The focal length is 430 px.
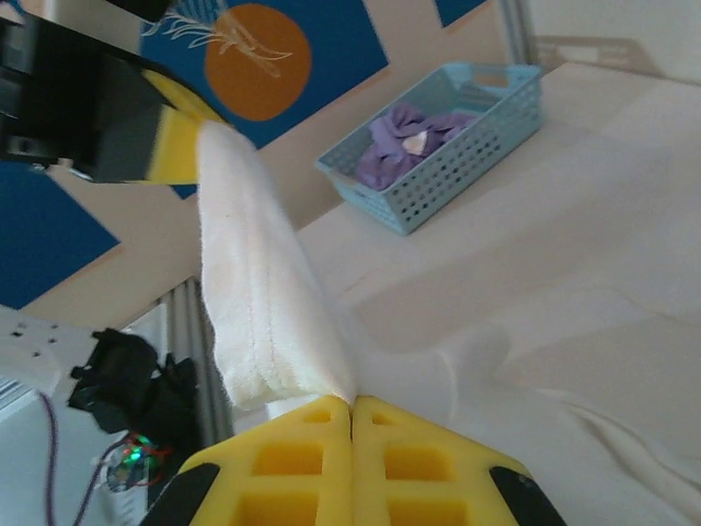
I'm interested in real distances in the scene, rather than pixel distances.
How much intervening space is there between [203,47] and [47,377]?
466mm

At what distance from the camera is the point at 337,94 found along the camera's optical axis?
704 millimetres

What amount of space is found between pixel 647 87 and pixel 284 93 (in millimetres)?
514

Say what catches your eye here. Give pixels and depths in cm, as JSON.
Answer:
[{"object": "light blue perforated plastic basket", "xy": [471, 164], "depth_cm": 57.9}, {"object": "crumpled lavender-purple garment", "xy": [411, 136], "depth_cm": 62.7}]

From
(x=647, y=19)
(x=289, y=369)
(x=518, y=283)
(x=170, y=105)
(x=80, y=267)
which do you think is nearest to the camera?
(x=289, y=369)

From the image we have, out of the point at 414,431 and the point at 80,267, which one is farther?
the point at 80,267

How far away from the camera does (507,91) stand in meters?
0.63

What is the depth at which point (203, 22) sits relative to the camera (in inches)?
23.23

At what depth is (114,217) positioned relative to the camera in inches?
26.66

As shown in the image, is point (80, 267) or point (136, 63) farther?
point (80, 267)

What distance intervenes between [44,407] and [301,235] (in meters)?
0.51

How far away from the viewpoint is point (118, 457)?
51.1 centimetres

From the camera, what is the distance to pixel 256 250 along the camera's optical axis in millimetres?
126

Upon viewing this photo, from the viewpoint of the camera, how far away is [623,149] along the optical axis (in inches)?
20.28

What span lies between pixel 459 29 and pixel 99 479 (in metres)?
0.85

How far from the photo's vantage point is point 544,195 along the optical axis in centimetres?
52.1

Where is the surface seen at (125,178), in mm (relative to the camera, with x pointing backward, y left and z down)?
(-203, 106, -40)

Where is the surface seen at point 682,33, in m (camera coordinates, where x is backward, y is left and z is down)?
(-0.519, -0.406, -0.279)
